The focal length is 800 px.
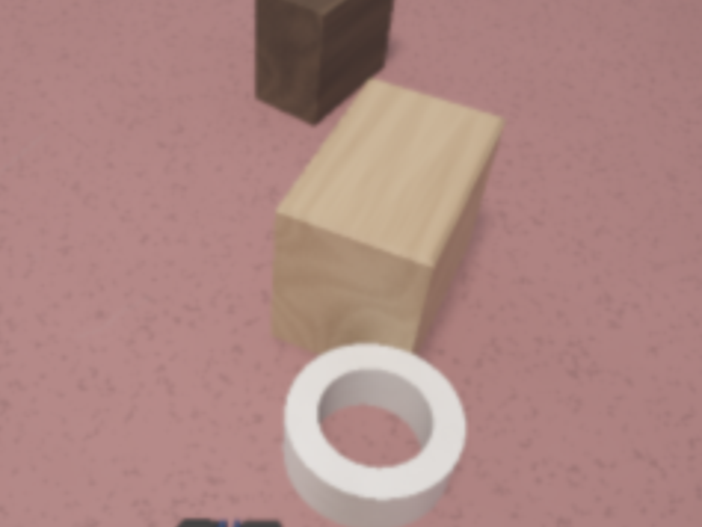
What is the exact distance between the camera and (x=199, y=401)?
238 mm

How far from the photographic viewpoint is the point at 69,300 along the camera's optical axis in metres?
0.259

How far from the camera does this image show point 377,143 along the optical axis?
0.780ft

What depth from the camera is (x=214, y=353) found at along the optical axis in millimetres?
250

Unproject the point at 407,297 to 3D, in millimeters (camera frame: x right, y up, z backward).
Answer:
(15, -10, -219)

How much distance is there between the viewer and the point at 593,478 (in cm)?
23.4

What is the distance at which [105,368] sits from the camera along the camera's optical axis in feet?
0.794

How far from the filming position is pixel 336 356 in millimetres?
231

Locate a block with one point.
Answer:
[380, 220]

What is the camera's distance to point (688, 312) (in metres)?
0.283

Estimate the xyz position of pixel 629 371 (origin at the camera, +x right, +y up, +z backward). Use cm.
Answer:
(8.8, -3.5, -26.2)
